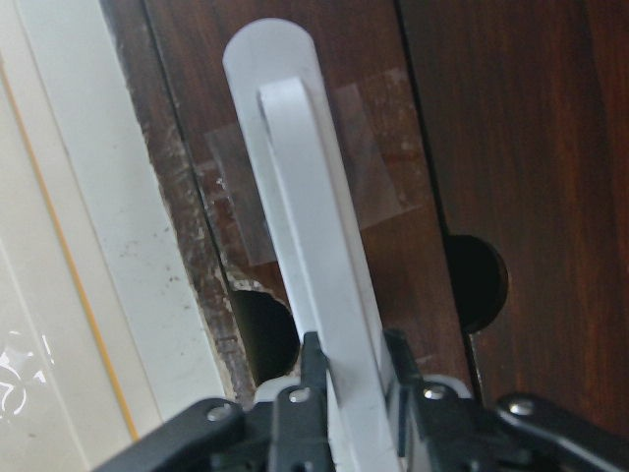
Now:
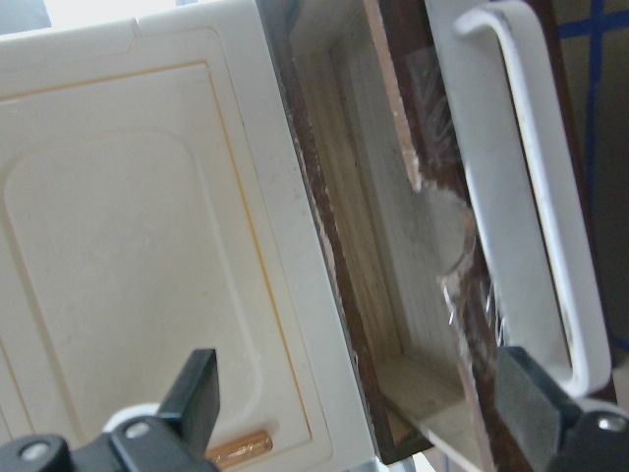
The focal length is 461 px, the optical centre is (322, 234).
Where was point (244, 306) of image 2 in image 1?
[96, 455]
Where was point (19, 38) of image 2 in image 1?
out of view
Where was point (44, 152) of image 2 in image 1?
out of view
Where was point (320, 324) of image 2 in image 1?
out of view
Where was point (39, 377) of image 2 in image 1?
out of view
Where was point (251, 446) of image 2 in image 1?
out of view
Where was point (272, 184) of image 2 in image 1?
[128, 264]
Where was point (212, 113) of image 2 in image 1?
[12, 143]
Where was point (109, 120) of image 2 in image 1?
out of view
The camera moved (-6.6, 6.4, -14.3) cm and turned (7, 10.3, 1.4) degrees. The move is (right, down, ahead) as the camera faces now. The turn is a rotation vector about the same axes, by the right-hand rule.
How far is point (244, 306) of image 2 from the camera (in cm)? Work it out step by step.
Same point in image 1: (96, 455)
Lens distortion: small
With the camera's turn undone = (96, 455) rotated by (-7, -10.3, -1.4) degrees = (-34, 570)
Shift in x = -34 - 244 = -278 px
Pixels from centre = -34 - 322 = -356 px
Depth = (focal length * move right - pixels from centre * move ahead) / shift = (461 * (-6.6) - (-356) * (-14.3)) / (-278) = (-3042.6 - 5090.8) / (-278) = -8133.4 / (-278) = 29.3 cm
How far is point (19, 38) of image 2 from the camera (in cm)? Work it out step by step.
Same point in image 1: out of view, so can't triangulate
Depth by eye: about 25.4 cm
